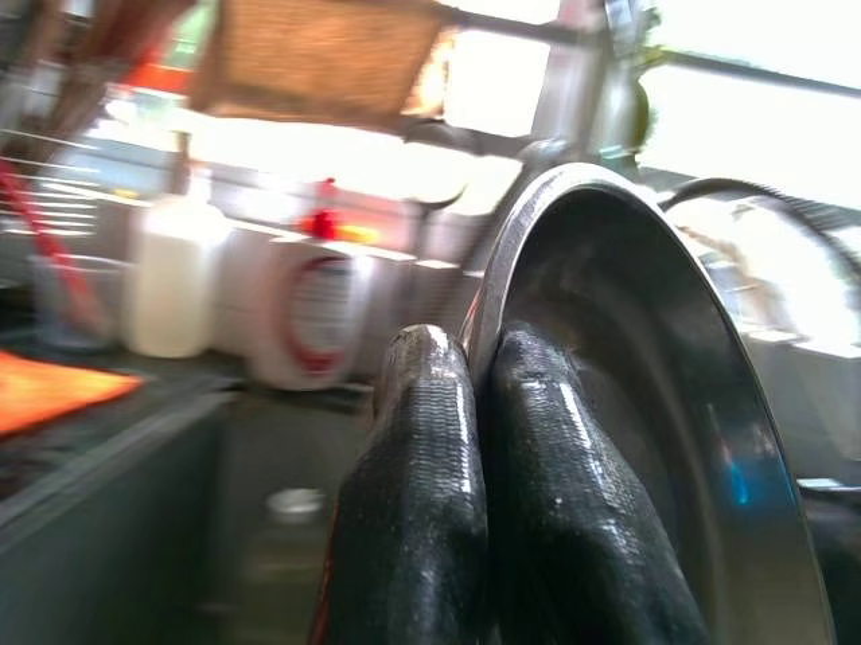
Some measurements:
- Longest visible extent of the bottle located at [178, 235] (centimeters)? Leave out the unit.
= 14.5
